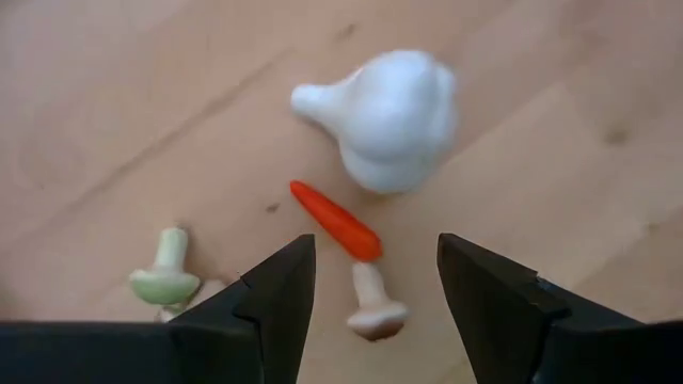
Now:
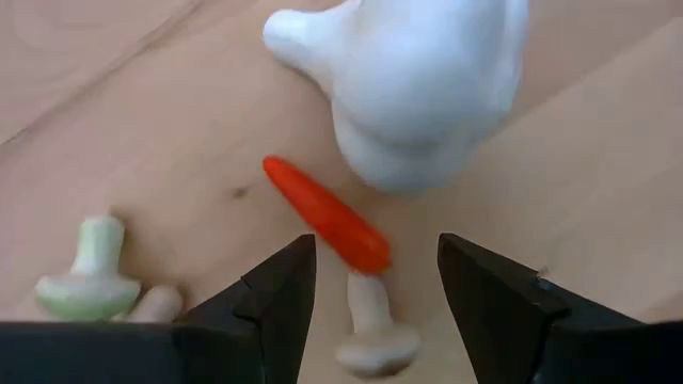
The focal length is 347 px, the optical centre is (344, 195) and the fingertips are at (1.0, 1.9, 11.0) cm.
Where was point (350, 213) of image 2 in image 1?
[353, 219]
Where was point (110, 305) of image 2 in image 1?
[178, 293]
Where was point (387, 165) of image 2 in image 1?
[379, 174]
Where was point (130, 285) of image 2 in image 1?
[192, 278]
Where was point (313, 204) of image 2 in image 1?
[326, 214]
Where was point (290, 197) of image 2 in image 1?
[309, 209]
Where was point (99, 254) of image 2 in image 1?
[172, 254]
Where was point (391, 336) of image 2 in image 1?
[386, 306]
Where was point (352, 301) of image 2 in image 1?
[356, 282]
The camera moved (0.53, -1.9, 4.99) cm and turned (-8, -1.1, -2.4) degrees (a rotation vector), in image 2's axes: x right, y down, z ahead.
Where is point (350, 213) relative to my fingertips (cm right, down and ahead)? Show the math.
In image 1: (353, 219)
Lens distortion: small
Corrected for the turn = (353, 219) rotated by (8, 1.1, 2.4) degrees = (360, 171)
Disparity in y = 171 − 213 = -42 px
Pixels from centre = 171 − 195 = -24 px
Depth = (focal length × move down − pixels from centre × move ahead) ÷ disparity = (347 × (-1.9) − (-24) × 4.99) ÷ (-42) = (-659.3 − (-119.76)) ÷ (-42) = -539.54 ÷ (-42) = 12.8 cm
Right of the camera = (x − centre x) × depth ÷ focal length = (350 − 344) × 12.8 ÷ 347 = 0.2 cm
Down from the camera = (y − centre y) × depth ÷ focal length = (213 − 195) × 12.8 ÷ 347 = 0.7 cm
Offset = (right, down, depth) − fingertips = (0.2, 0.7, 12.8) − (1.0, 1.9, 11.0) = (-0.8, -1.2, 1.8) cm
Is that point where the fingertips would close? no
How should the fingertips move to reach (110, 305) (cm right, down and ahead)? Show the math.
In image 1: (178, 293)
Lens distortion: small
Corrected for the turn = (178, 293) rotated by (8, 1.1, 2.4) degrees = (188, 235)
Disparity in x = 188 − 110 = 78 px
Pixels from centre = 188 − 344 = -156 px
Depth = (focal length × move right − pixels from centre × move ahead) ÷ disparity = (347 × 0.53 − (-156) × 4.99) ÷ 78 = (183.91 − (-778.44)) ÷ 78 = 962.35 ÷ 78 = 12.3 cm
Right of the camera = (x − centre x) × depth ÷ focal length = (110 − 344) × 12.3 ÷ 347 = -8.3 cm
Down from the camera = (y − centre y) × depth ÷ focal length = (305 − 195) × 12.3 ÷ 347 = 3.9 cm
Offset = (right, down, depth) − fingertips = (-8.3, 3.9, 12.3) − (1.0, 1.9, 11.0) = (-9.3, 2.0, 1.3) cm
Is that point where the fingertips would close? no
